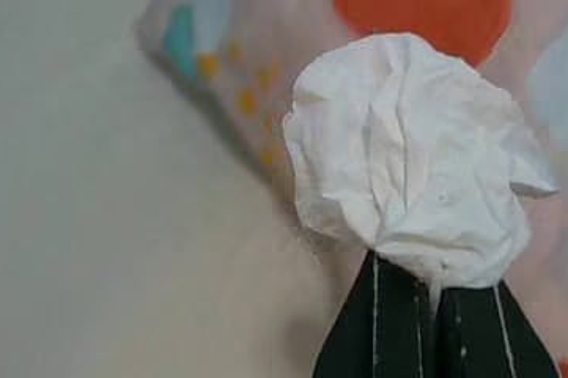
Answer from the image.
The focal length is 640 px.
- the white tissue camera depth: 9.8 centimeters
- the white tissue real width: 4.3 centimeters
